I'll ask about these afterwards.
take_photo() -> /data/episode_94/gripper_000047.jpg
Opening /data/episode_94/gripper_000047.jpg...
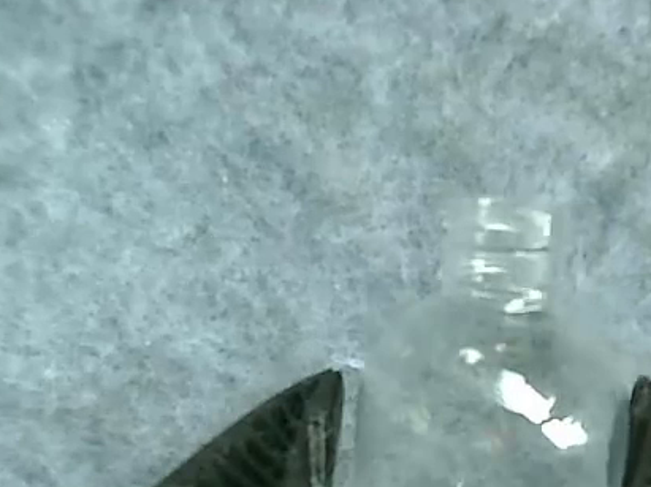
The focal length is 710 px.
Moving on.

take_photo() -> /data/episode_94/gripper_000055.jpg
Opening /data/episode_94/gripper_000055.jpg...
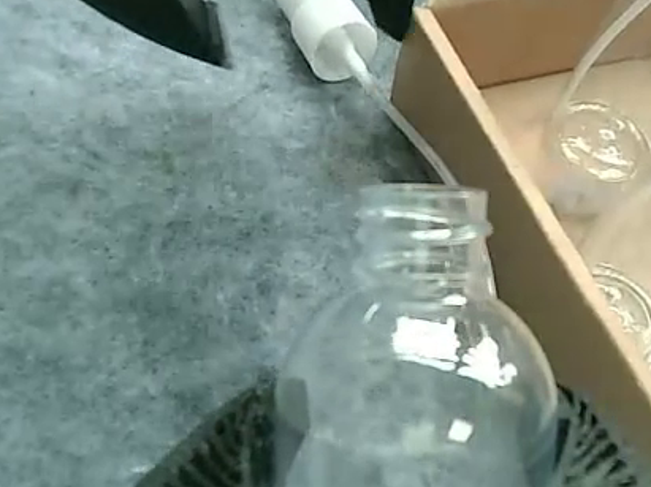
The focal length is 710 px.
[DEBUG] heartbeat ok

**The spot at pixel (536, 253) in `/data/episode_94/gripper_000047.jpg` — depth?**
12.5 cm

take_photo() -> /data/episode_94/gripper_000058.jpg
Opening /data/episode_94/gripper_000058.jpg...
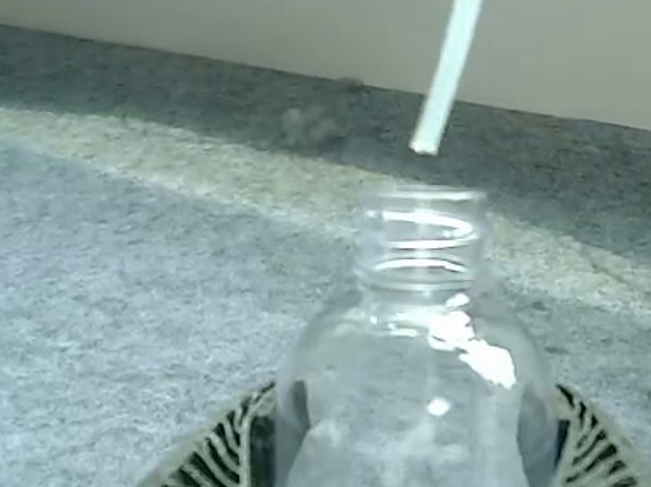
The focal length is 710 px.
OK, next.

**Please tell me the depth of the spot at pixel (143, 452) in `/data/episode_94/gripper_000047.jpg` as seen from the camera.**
13.2 cm

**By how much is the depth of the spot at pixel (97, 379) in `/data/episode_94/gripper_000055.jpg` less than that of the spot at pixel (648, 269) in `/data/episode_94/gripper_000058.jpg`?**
14.7 cm

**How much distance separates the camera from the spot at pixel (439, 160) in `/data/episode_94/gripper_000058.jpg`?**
42.5 cm

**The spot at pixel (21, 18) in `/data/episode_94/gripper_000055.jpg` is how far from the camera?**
23.1 cm

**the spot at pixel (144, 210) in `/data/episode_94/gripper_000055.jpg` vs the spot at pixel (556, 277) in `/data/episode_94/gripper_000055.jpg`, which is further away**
The spot at pixel (144, 210) in `/data/episode_94/gripper_000055.jpg`

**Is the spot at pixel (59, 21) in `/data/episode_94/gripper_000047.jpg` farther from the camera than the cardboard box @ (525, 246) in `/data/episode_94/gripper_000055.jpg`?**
No

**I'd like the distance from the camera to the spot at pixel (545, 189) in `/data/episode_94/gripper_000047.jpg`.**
12.4 cm

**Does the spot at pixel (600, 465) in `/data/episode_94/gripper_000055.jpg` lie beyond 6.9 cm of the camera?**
Yes

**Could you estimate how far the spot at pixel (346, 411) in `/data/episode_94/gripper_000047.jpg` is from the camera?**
13.1 cm

